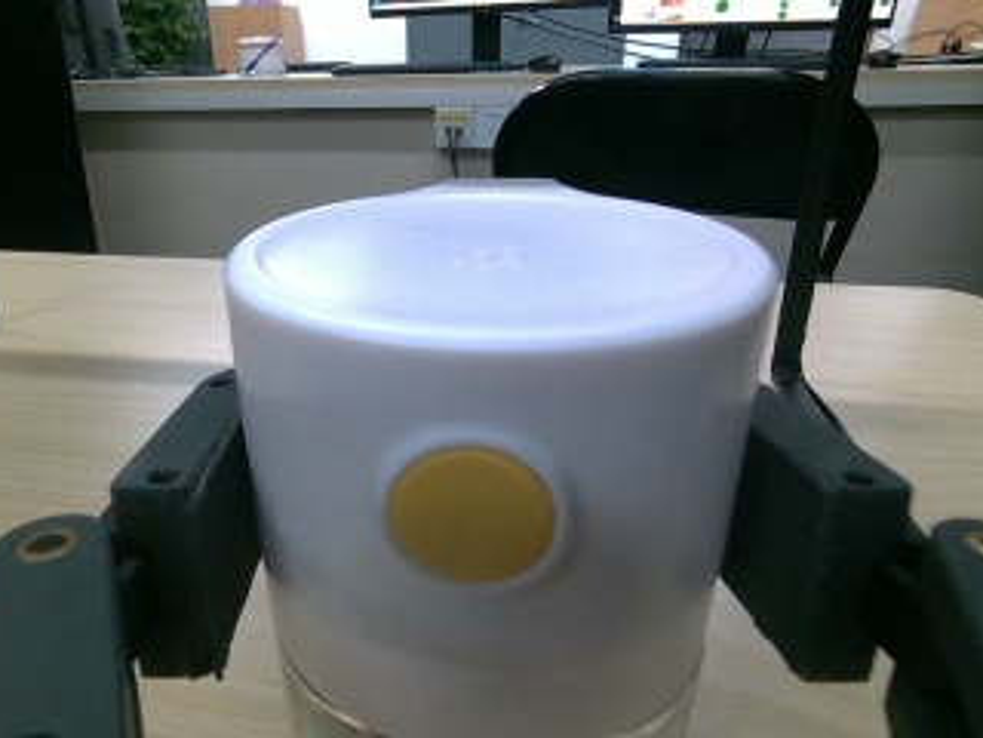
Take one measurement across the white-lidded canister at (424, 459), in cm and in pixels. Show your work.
Real size ≈ 5.3 cm
Endpoints: (253, 459), (738, 459)
Apparent size = 738 - 253 = 485 px
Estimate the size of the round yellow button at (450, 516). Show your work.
Real size ≈ 1.5 cm
Endpoints: (388, 516), (554, 516)
Apparent size = 554 - 388 = 166 px
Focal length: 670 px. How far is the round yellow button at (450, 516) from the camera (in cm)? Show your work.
Depth = focal length · real size / apparent size = 670 · 1.5 / 166 = 6.1 cm
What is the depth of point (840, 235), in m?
0.81
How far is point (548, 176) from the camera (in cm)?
85.7
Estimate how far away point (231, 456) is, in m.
0.08
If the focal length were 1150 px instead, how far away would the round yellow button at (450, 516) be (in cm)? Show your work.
Depth = focal length · real size / apparent size = 1150 · 1.5 / 166 = 10.4 cm
